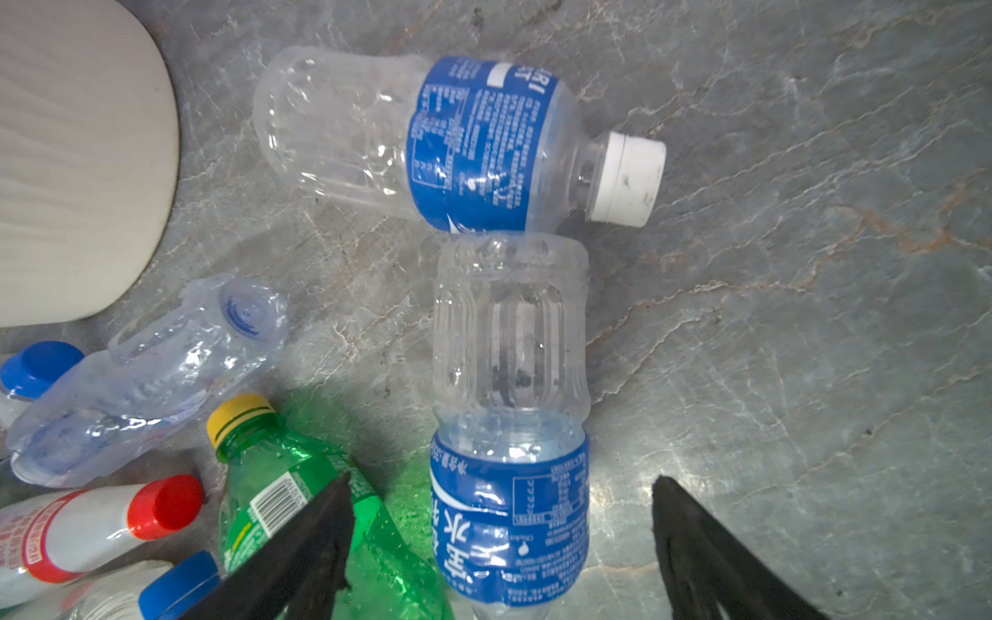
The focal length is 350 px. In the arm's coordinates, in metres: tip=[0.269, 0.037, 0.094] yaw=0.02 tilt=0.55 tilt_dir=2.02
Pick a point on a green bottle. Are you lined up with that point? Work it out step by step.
Green bottle: at (284, 466)
Where the gripper would land: (538, 409)
Offset right in the image ≈ -0.114 m
Offset up in the image ≈ -0.021 m
Image right, in the arm's axes = (cos(yaw), sin(yaw)) = (cos(0.02), sin(0.02)) = (1.000, 0.020)
Image up, in the arm's axes = (-sin(yaw), cos(yaw)) = (-0.020, 1.000)
Move = offset right * image right + offset up * image up = -0.114 * (1.000, 0.020) + (-0.021) * (-0.020, 1.000) = (-0.114, -0.023) m
New position = tip + move = (0.269, 0.037) + (-0.114, -0.023) = (0.155, 0.014) m
Length of the move = sqrt((-0.114)^2 + (-0.023)^2) = 0.116 m
Lined up (within 0.02 m)? 0.116 >= 0.02, so no
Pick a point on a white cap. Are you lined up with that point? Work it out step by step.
White cap: at (635, 156)
Where the gripper would land: (538, 409)
Offset right in the image ≈ 0.041 m
Offset up in the image ≈ 0.097 m
Image right, in the arm's axes = (cos(yaw), sin(yaw)) = (cos(0.02), sin(0.02)) = (1.000, 0.020)
Image up, in the arm's axes = (-sin(yaw), cos(yaw)) = (-0.020, 1.000)
Move = offset right * image right + offset up * image up = 0.041 * (1.000, 0.020) + 0.097 * (-0.020, 1.000) = (0.039, 0.098) m
New position = tip + move = (0.269, 0.037) + (0.039, 0.098) = (0.308, 0.135) m
Length of the move = sqrt(0.039^2 + 0.098^2) = 0.105 m
Lined up (within 0.02 m)? 0.105 >= 0.02, so no
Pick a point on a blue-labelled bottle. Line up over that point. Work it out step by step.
Blue-labelled bottle: at (456, 140)
Where the gripper would land: (538, 409)
Offset right in the image ≈ -0.019 m
Offset up in the image ≈ 0.101 m
Image right, in the arm's axes = (cos(yaw), sin(yaw)) = (cos(0.02), sin(0.02)) = (1.000, 0.020)
Image up, in the arm's axes = (-sin(yaw), cos(yaw)) = (-0.020, 1.000)
Move = offset right * image right + offset up * image up = -0.019 * (1.000, 0.020) + 0.101 * (-0.020, 1.000) = (-0.021, 0.101) m
New position = tip + move = (0.269, 0.037) + (-0.021, 0.101) = (0.248, 0.138) m
Length of the move = sqrt((-0.021)^2 + 0.101^2) = 0.103 m
Lined up to begin with (within 0.02 m)? 0.103 >= 0.02, so no
